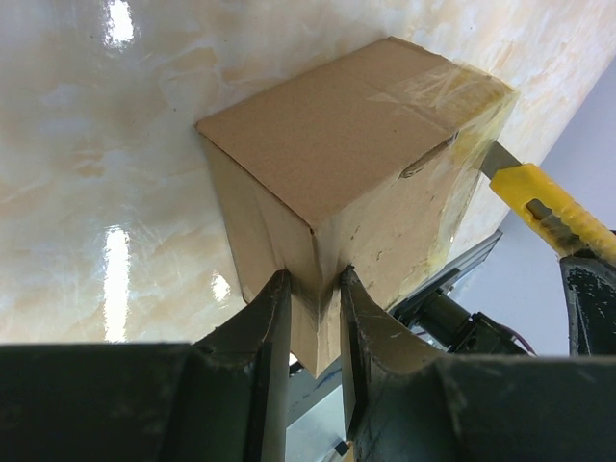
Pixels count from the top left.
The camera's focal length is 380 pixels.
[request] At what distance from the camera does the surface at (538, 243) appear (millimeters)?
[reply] 741mm
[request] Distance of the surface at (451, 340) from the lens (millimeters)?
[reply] 529mm
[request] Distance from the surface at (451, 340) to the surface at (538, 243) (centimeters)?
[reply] 35cm
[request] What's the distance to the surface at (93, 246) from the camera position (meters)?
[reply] 0.12m
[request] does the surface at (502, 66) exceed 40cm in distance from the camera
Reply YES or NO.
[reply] NO
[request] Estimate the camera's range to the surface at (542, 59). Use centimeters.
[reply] 33cm
